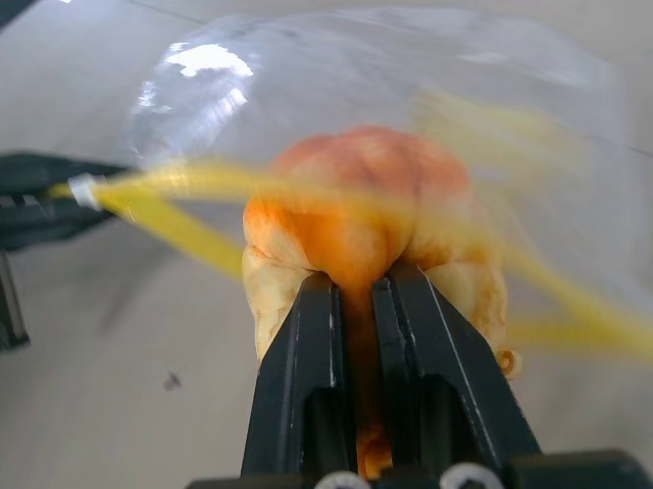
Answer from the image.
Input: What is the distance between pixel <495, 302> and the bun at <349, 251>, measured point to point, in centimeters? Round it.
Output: 4 cm.
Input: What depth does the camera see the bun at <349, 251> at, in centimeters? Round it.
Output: 8 cm.
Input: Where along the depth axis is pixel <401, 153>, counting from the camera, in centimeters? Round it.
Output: 10 cm.
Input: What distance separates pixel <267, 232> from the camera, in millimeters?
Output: 94 mm.
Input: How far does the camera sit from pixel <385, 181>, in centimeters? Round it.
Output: 9 cm.
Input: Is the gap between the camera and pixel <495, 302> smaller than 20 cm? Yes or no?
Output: Yes.
